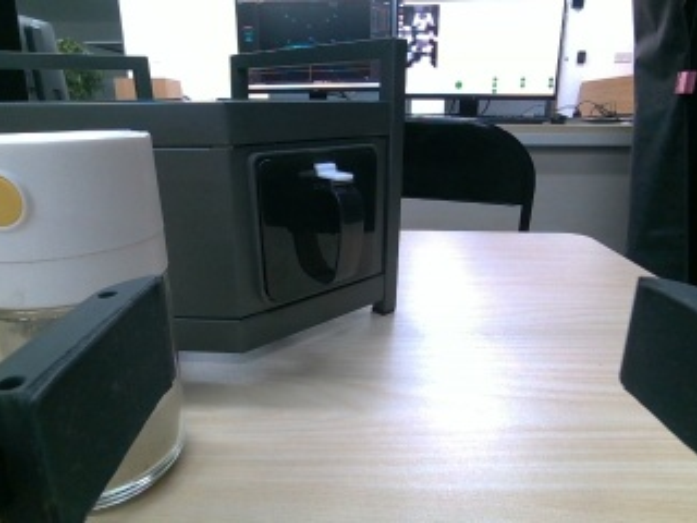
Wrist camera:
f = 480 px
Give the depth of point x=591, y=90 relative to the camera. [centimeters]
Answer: 201
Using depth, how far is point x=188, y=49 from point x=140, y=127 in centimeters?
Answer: 414
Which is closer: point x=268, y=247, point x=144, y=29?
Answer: point x=268, y=247
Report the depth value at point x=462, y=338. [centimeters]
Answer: 25
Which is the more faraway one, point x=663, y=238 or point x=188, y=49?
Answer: point x=188, y=49
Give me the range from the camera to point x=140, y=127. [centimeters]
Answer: 19
